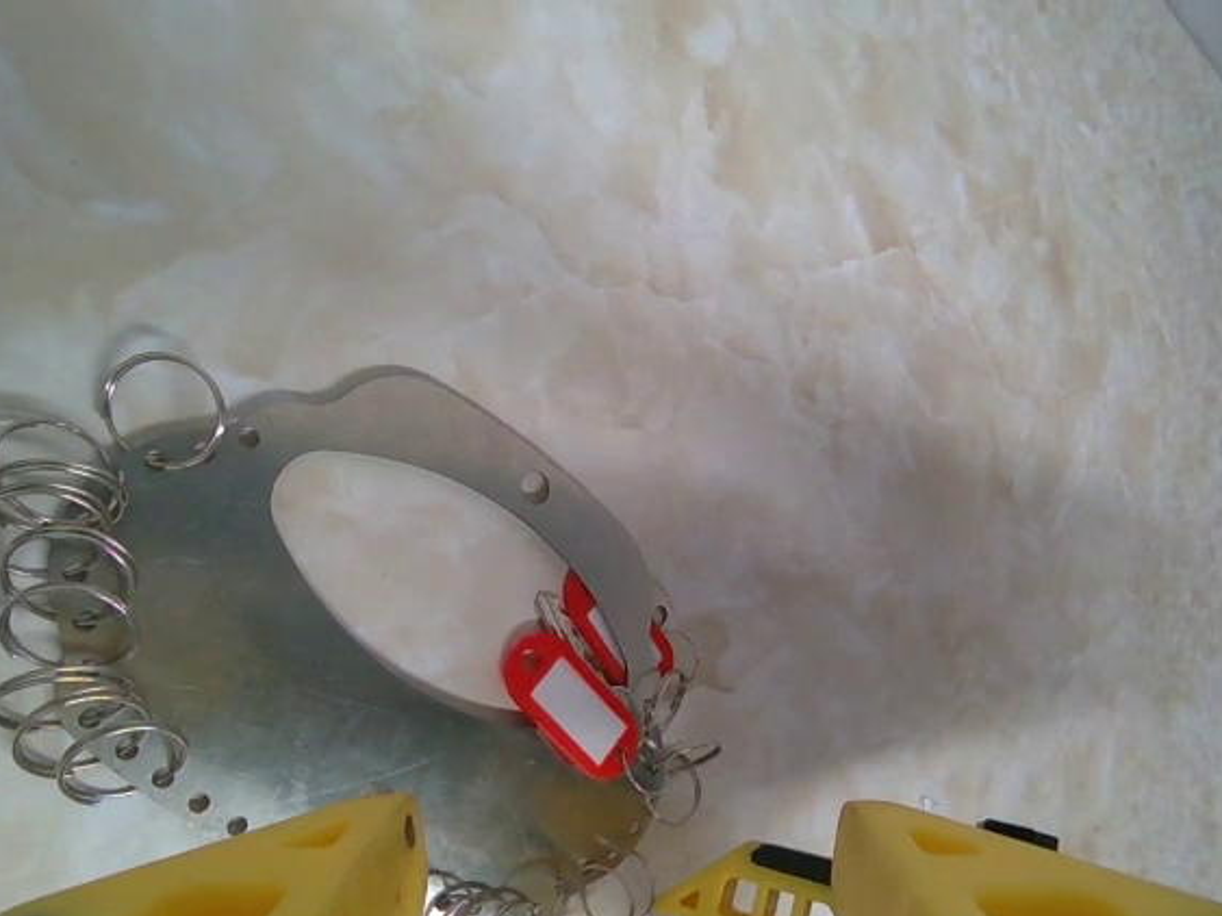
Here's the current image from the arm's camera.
Would turning the camera right swing it toward or away from the curved silvery metal plate at pixel (287, 710)? Answer: away from
Is the curved silvery metal plate at pixel (287, 710) closer to the left or right edge of the photo? Answer: left
